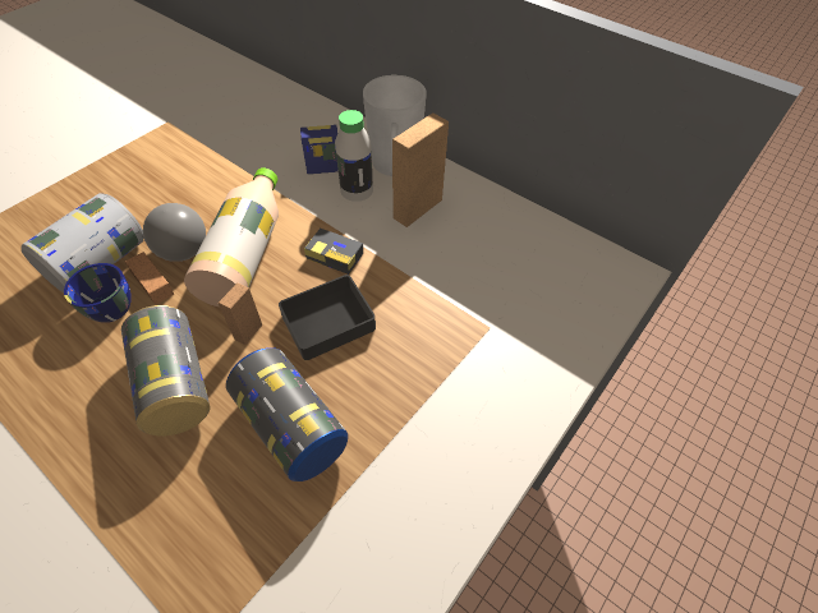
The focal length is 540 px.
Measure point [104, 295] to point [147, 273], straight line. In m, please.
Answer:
0.058 metres.
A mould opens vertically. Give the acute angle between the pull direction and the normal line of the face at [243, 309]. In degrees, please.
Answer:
90 deg.
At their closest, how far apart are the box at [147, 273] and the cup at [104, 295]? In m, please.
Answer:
0.012 metres.
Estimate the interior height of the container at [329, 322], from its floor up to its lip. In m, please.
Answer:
0.022 metres.
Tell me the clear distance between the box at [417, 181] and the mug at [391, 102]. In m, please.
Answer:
0.029 metres.
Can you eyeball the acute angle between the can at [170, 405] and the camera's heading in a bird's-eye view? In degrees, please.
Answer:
26 deg.
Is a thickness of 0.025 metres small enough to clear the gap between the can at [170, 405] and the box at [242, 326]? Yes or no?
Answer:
Yes.
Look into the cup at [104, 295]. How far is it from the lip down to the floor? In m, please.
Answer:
0.039 metres.
